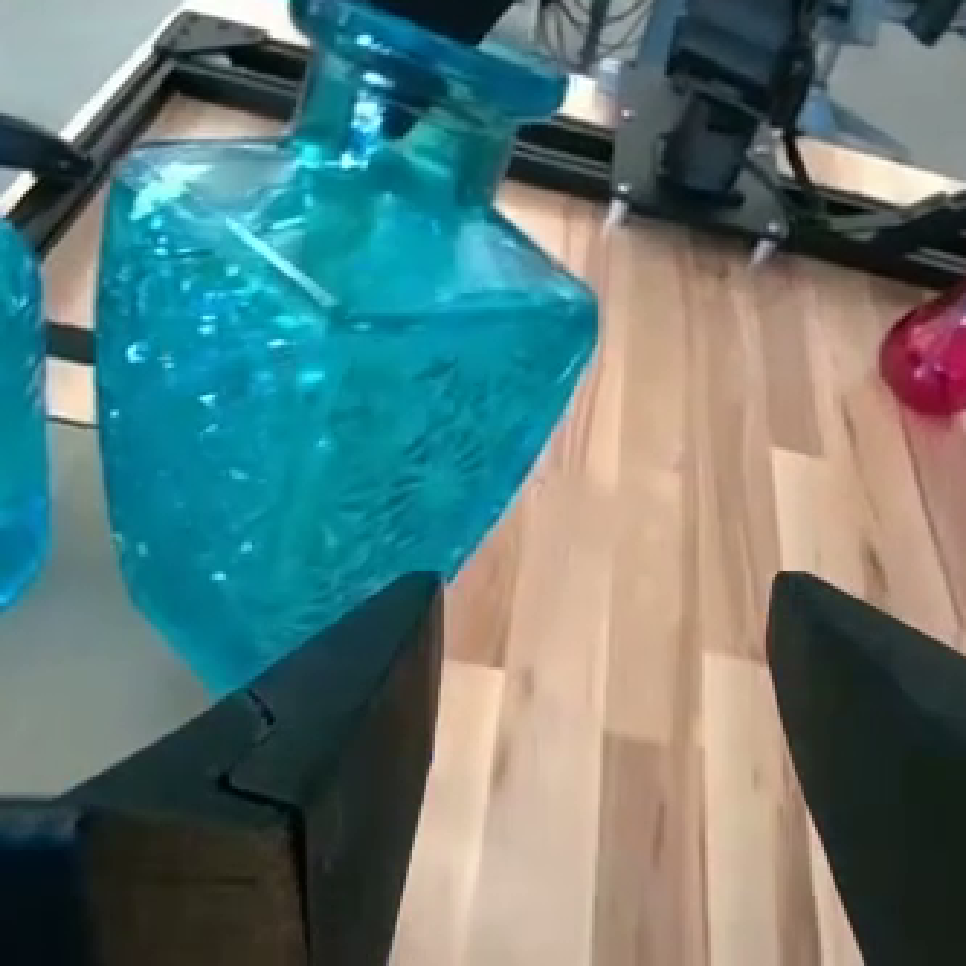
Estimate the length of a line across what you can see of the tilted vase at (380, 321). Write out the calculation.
Physical size ≈ 8.6 cm
Opposite edges: (97, 360), (591, 293)
Size in the image = sqrt((591 - 97)^2 + (360 - 293)^2) = 499 px
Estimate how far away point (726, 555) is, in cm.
46.9
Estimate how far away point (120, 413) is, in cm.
16.3
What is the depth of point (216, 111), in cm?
62.7
